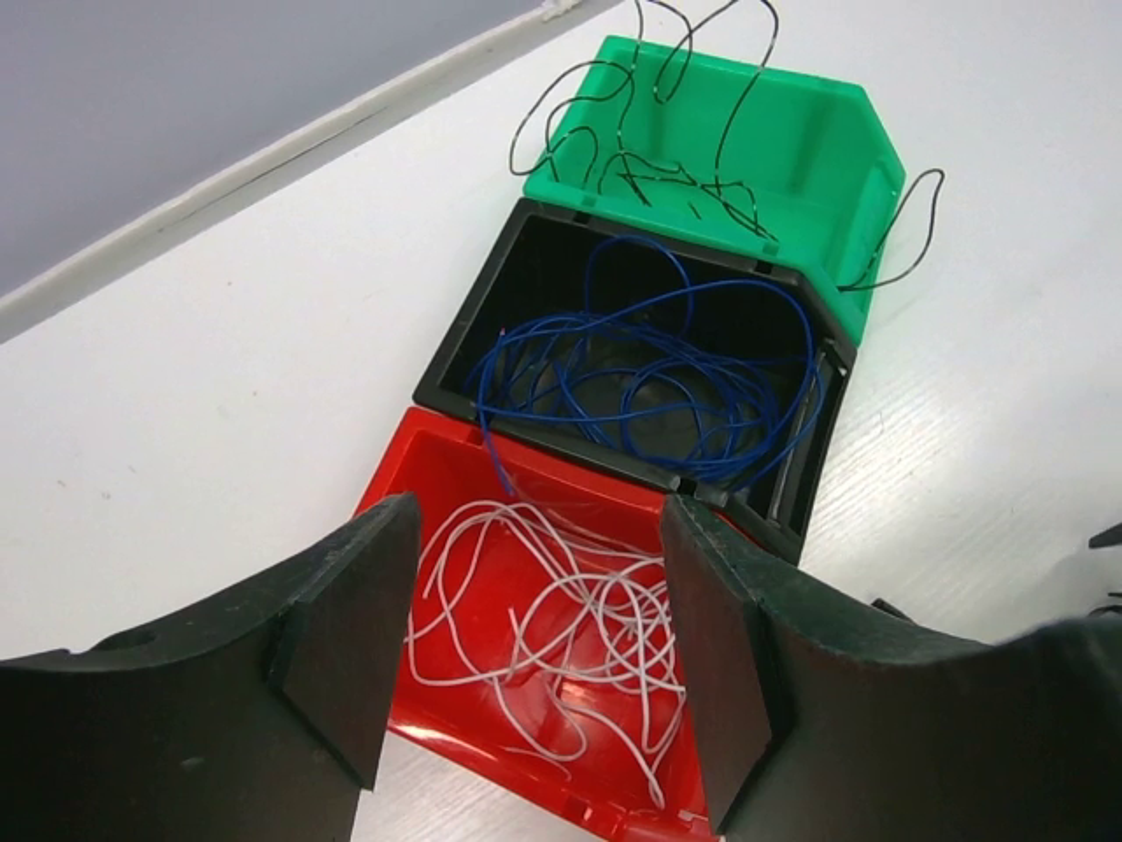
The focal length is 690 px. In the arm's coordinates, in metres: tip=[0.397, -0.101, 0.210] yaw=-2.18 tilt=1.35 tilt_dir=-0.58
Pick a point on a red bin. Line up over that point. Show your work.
Red bin: at (561, 792)
Going straight down, the gripper lands at: (597, 645)
Error right in the image ≈ -0.009 m
Error up in the image ≈ -0.059 m
Image right, in the arm's axes = (cos(yaw), sin(yaw)) = (cos(-2.18), sin(-2.18)) = (-0.572, -0.820)
Image up, in the arm's axes = (-sin(yaw), cos(yaw)) = (0.820, -0.572)
Move = error right × image right + error up × image up = -0.009 × (-0.572, -0.820) + (-0.059) × (0.820, -0.572) = (-0.043, 0.041) m
New position = tip + move = (0.397, -0.101) + (-0.043, 0.041) = (0.354, -0.060) m
Distance to move = √((-0.043)² + 0.041²) = 0.059 m
Already lined up (within 0.02 m)? 0.059 ≥ 0.02, so no
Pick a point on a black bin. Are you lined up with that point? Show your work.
Black bin: at (475, 335)
Going straight down, the gripper lands at: (597, 645)
Error right in the image ≈ -0.048 m
Error up in the image ≈ 0.126 m
Image right, in the arm's axes = (cos(yaw), sin(yaw)) = (cos(-2.18), sin(-2.18)) = (-0.572, -0.820)
Image up, in the arm's axes = (-sin(yaw), cos(yaw)) = (0.820, -0.572)
Move = error right × image right + error up × image up = -0.048 × (-0.572, -0.820) + 0.126 × (0.820, -0.572) = (0.131, -0.033) m
New position = tip + move = (0.397, -0.101) + (0.131, -0.033) = (0.528, -0.134) m
Distance to move = √(0.131² + (-0.033)²) = 0.135 m
Lined up (within 0.02 m)? 0.135 ≥ 0.02, so no
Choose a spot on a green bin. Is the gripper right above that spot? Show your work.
Green bin: at (807, 167)
Going straight down, the gripper lands at: (597, 645)
Error right in the image ≈ 0.129 m
Error up in the image ≈ 0.259 m
Image right, in the arm's axes = (cos(yaw), sin(yaw)) = (cos(-2.18), sin(-2.18)) = (-0.572, -0.820)
Image up, in the arm's axes = (-sin(yaw), cos(yaw)) = (0.820, -0.572)
Move = error right × image right + error up × image up = 0.129 × (-0.572, -0.820) + 0.259 × (0.820, -0.572) = (0.139, -0.254) m
New position = tip + move = (0.397, -0.101) + (0.139, -0.254) = (0.536, -0.355) m
Distance to move = √(0.139² + (-0.254)²) = 0.290 m
Lined up (within 0.02 m)? 0.290 ≥ 0.02, so no
